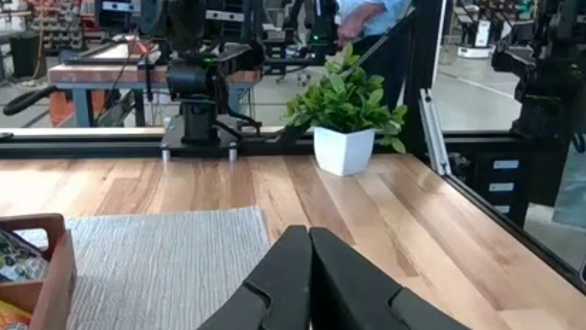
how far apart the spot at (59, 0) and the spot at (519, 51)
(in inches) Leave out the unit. 156.8
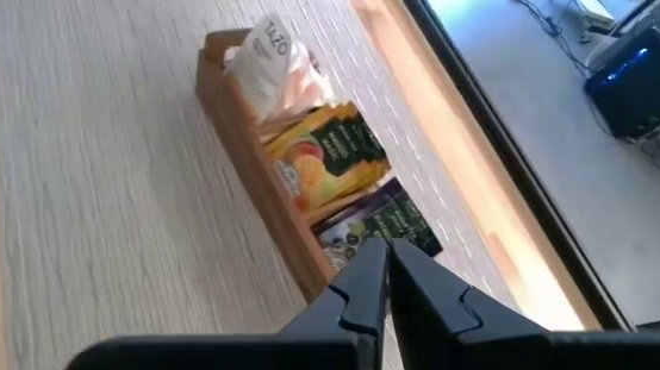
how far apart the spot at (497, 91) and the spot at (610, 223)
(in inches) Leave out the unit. 36.7
